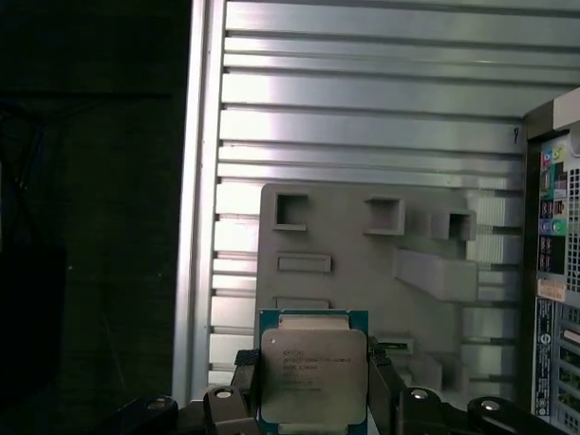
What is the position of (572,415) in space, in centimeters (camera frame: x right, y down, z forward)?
(27.0, 18.9, 35.6)

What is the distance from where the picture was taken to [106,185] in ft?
4.09

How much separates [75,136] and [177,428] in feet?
4.52

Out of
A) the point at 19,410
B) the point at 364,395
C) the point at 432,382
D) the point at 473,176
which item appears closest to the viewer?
the point at 364,395

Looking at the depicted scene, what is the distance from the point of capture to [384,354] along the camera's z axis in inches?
5.89

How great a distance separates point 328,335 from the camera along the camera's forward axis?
151mm

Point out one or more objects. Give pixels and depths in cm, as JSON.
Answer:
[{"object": "cpu", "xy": [313, 367], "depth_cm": 14.9}, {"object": "computer case", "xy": [563, 272], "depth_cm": 34.7}, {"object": "slatted metal tabletop", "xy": [368, 100], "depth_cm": 40.5}, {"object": "grey plastic block", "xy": [349, 261], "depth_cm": 39.4}]

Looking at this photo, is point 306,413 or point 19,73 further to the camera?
point 19,73

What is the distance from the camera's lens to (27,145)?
3.880 feet

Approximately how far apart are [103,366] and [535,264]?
128.3 centimetres

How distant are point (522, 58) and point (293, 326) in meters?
0.42

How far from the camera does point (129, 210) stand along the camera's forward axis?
1.25 meters

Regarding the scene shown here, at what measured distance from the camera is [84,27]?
1.25m

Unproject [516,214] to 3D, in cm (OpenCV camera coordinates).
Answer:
(24.4, -0.4, 40.1)

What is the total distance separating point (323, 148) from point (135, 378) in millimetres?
1153

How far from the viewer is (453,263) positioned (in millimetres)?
255

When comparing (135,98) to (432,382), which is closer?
(432,382)

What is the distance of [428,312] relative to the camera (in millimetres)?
393
